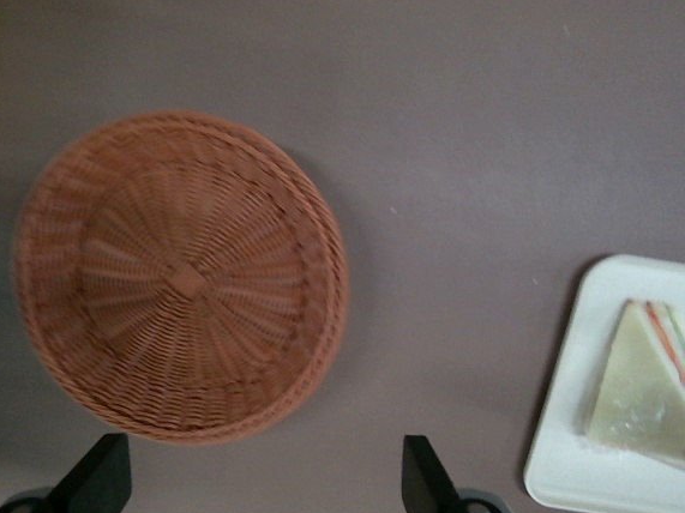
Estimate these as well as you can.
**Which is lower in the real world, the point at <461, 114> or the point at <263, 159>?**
The point at <461, 114>

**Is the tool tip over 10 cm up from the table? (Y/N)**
Y

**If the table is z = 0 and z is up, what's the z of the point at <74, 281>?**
2.0 cm

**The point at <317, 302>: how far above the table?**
3.4 cm

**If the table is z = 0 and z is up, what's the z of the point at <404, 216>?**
0.0 cm

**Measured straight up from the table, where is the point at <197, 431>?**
4.9 cm

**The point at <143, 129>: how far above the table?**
4.8 cm

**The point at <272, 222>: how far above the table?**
1.6 cm

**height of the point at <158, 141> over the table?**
3.8 cm

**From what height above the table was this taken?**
44.0 cm

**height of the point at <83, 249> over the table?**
1.6 cm

